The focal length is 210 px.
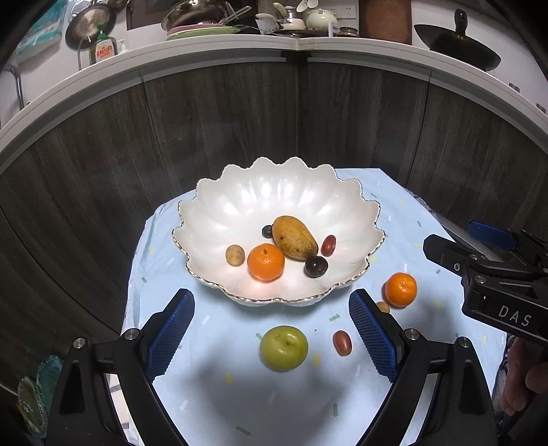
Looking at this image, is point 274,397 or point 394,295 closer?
point 274,397

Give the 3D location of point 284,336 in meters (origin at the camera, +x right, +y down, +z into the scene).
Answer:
(0.012, 0.096, 0.180)

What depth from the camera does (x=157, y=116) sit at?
1.090 feet

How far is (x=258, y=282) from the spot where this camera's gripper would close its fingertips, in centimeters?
13.3

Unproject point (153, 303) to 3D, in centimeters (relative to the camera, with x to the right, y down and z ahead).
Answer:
(-15.8, 9.4, 24.0)

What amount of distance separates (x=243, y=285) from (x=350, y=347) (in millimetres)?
146

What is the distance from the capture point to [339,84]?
43.5 cm

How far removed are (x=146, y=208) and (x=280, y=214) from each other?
12.22 inches

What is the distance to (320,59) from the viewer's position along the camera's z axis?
421 millimetres

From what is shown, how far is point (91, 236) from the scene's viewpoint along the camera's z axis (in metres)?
0.34

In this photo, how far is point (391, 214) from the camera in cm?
35.1

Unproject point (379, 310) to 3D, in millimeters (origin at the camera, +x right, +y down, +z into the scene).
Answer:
(50, 36, 84)

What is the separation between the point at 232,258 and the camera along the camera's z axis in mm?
269

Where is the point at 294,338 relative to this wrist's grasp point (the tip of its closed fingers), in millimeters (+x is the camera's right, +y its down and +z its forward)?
(21, 64, 50)

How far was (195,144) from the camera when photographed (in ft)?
1.42

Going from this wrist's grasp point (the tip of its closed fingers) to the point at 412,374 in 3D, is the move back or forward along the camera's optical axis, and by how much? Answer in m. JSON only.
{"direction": "back", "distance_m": 0.085}

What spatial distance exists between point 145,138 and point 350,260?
1.415 feet

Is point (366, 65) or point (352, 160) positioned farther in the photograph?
point (352, 160)

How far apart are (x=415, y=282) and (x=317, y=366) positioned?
0.16 meters

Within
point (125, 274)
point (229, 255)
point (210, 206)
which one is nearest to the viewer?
point (229, 255)

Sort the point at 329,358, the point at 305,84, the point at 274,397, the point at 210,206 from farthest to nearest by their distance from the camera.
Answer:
the point at 305,84 → the point at 210,206 → the point at 329,358 → the point at 274,397

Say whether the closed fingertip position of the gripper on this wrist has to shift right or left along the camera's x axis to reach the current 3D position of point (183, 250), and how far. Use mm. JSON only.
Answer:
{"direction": "left", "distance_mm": 103}

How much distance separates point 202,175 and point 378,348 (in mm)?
509

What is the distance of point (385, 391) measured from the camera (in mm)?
153

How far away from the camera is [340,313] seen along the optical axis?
0.23 m

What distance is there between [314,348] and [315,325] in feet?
0.09
